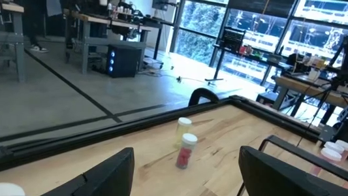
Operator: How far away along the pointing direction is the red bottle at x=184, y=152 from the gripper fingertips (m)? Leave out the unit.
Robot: 0.237
